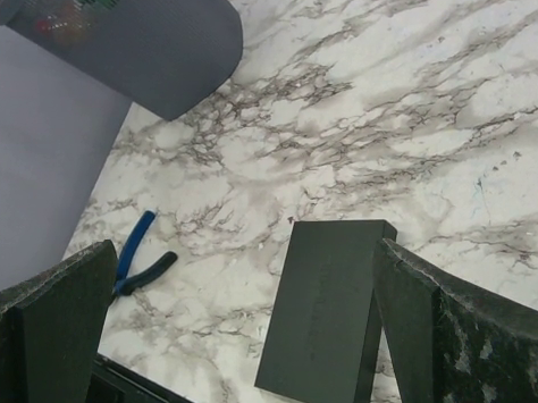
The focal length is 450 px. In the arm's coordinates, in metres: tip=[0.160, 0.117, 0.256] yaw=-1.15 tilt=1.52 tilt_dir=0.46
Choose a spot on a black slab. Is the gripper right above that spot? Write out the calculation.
Black slab: at (325, 330)
Going straight down, the gripper lands at: (479, 383)
Error right in the image ≈ -0.102 m
Error up in the image ≈ 0.053 m
Image right, in the arm's axes = (cos(yaw), sin(yaw)) = (cos(-1.15), sin(-1.15)) = (0.408, -0.913)
Image up, in the arm's axes = (-sin(yaw), cos(yaw)) = (0.913, 0.408)
Move = error right × image right + error up × image up = -0.102 × (0.408, -0.913) + 0.053 × (0.913, 0.408) = (0.007, 0.115) m
Target = tip + move = (0.160, 0.117) + (0.007, 0.115) = (0.167, 0.232) m
Length of the move = √(0.007² + 0.115²) = 0.115 m
Lined up (within 0.02 m)? 0.115 ≥ 0.02, so no
